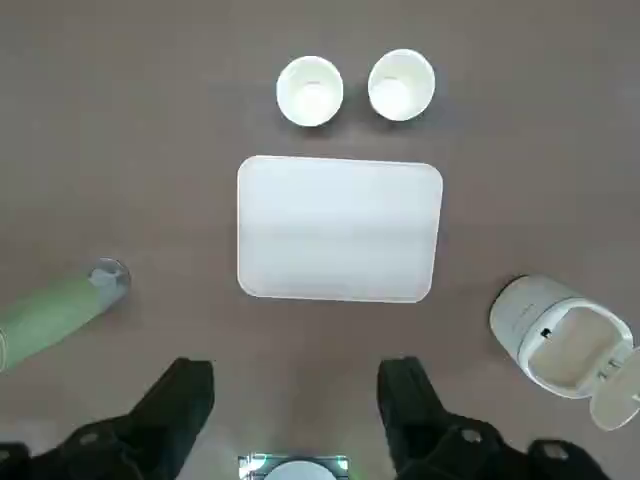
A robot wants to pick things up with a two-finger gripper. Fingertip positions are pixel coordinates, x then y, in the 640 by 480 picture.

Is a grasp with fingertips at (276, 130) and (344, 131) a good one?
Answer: No

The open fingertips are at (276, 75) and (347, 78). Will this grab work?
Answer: Yes

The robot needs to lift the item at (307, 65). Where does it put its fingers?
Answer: [[276, 102], [345, 86]]

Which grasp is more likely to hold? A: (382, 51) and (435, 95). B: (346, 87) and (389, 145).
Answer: A

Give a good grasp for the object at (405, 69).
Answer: [[377, 57], [424, 113]]

